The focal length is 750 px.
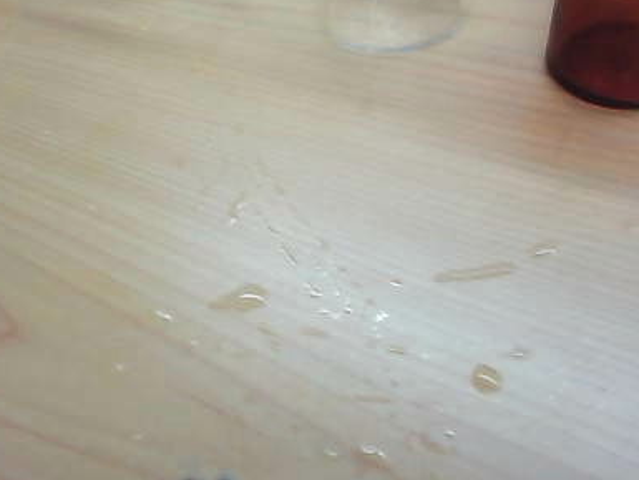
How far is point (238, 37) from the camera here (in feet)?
0.984

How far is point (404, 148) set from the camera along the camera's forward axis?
0.255m

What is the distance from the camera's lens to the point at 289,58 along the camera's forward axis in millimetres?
289

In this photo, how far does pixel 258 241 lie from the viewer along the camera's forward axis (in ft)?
0.775

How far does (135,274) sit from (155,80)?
0.092m

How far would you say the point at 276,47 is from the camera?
29.4cm

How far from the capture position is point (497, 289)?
219mm

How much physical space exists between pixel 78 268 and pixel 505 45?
0.569 ft

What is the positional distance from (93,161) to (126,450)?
0.359ft

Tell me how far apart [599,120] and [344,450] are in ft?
0.465

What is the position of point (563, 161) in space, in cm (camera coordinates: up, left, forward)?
(2.5, -7.8, 24.6)

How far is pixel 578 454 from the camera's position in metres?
0.189

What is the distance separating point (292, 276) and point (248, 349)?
2.7cm

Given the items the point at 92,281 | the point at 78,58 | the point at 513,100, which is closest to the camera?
the point at 92,281

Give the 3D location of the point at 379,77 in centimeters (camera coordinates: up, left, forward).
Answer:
(6.0, -2.2, 27.9)

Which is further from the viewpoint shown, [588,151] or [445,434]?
[588,151]

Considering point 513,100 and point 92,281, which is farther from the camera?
point 513,100

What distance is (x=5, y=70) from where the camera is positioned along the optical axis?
0.984 feet

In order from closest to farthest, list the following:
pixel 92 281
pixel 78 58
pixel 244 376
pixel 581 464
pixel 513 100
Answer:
pixel 581 464, pixel 244 376, pixel 92 281, pixel 513 100, pixel 78 58

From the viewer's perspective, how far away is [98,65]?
296 millimetres

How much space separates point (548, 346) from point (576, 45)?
0.103 metres

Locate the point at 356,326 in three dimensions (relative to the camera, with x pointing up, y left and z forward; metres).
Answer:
(-0.024, -0.010, 0.215)
